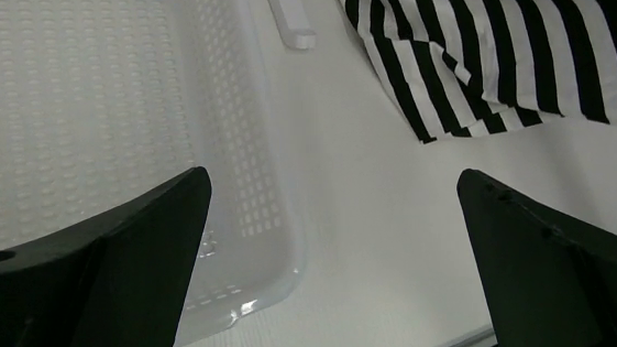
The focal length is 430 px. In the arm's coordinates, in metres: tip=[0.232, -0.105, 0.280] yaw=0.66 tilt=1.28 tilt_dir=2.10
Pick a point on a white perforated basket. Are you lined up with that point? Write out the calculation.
White perforated basket: pixel (127, 78)
Going straight down, the gripper lands at: (206, 248)
Offset right in the image ≈ -0.092 m
Offset up in the image ≈ 0.145 m
Image right, in the arm's axes = (cos(yaw), sin(yaw)) = (cos(0.66), sin(0.66)) = (0.790, 0.613)
Image up, in the arm's axes = (-sin(yaw), cos(yaw)) = (-0.613, 0.790)
Move = offset right * image right + offset up * image up = -0.092 * (0.790, 0.613) + 0.145 * (-0.613, 0.790) = (-0.162, 0.058) m
New position = tip + move = (0.232, -0.105) + (-0.162, 0.058) = (0.070, -0.047) m
Distance to move = sqrt((-0.162)^2 + 0.058^2) = 0.172 m
Lined up (within 0.02 m)? 0.172 >= 0.02, so no
